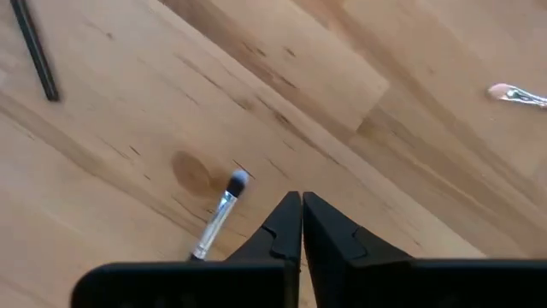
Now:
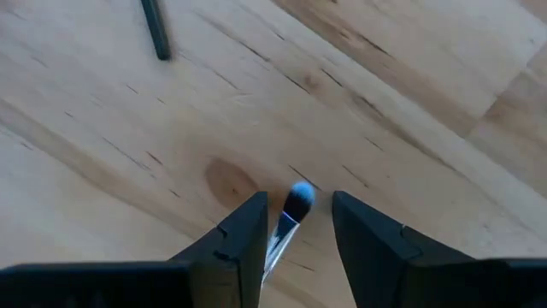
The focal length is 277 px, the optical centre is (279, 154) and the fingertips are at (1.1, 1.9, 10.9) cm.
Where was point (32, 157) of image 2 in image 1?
[35, 146]
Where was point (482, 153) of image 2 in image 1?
[357, 155]
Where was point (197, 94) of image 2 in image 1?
[170, 107]
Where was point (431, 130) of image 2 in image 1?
[325, 139]
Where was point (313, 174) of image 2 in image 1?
[247, 165]
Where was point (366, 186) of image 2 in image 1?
[284, 174]
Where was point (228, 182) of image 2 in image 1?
[187, 169]
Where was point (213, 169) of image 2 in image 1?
[177, 159]
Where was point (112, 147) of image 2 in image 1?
[102, 141]
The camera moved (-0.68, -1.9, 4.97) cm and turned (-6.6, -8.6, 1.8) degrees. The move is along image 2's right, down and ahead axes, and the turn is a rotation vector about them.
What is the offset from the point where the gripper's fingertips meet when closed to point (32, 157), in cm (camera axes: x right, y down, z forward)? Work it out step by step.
Match in image 1: (35, 146)
Lens distortion: small
Without the rotation = (35, 146) rotated by (6.6, 8.6, -1.8) degrees = (99, 123)
Disparity in x = 99 - 32 = 67 px
Pixels from centre = 99 - 279 = -180 px
Depth = (focal length · move right - pixels from centre · move ahead) / disparity = (277 · (-0.68) - (-180) · 4.97) / 67 = (-188.36 - (-894.6)) / 67 = 706.24 / 67 = 10.5 cm
Right of the camera = (x - centre x) · depth / focal length = (32 - 279) · 10.5 / 277 = -9.4 cm
Down from the camera = (y - centre y) · depth / focal length = (157 - 154) · 10.5 / 277 = 0.1 cm
Offset = (right, down, depth) - fingertips = (-9.4, 0.1, 10.5) - (1.1, 1.9, 10.9) = (-10.5, -1.8, -0.4) cm
Is that point where the fingertips would close? no
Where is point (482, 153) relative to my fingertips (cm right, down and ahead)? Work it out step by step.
Match in image 1: (357, 155)
Lens distortion: small
Without the rotation = (357, 155) rotated by (6.6, 8.6, -1.8) degrees = (404, 119)
Disparity in x = 404 - 482 = -78 px
Pixels from centre = 404 - 279 = 125 px
Depth = (focal length · move right - pixels from centre · move ahead) / disparity = (277 · (-0.68) - 125 · 4.97) / (-78) = (-188.36 - 621.25) / (-78) = -809.61 / (-78) = 10.4 cm
Right of the camera = (x - centre x) · depth / focal length = (482 - 279) · 10.4 / 277 = 7.6 cm
Down from the camera = (y - centre y) · depth / focal length = (153 - 154) · 10.4 / 277 = 0.0 cm
Offset = (right, down, depth) - fingertips = (7.6, 0.0, 10.4) - (1.1, 1.9, 10.9) = (6.5, -1.9, -0.5) cm
Is that point where the fingertips would close? no
